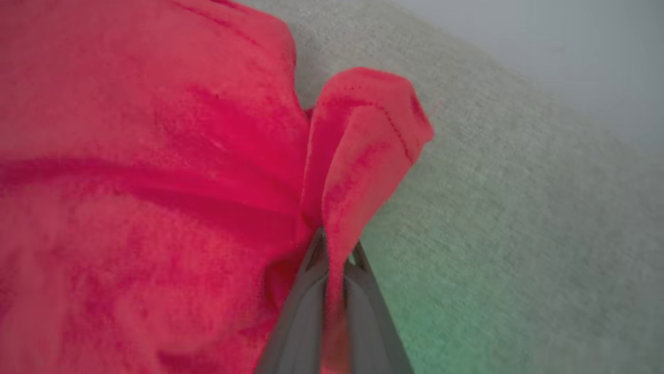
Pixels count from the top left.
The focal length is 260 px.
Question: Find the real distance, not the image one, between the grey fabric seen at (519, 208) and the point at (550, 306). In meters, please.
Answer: It's about 0.04 m.

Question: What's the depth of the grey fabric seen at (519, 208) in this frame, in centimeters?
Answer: 12 cm.

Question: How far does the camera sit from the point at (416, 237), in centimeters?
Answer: Its depth is about 11 cm.

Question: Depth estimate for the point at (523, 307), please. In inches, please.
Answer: Maybe 4 in.

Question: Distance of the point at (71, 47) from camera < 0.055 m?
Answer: No

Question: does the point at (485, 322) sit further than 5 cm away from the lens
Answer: Yes

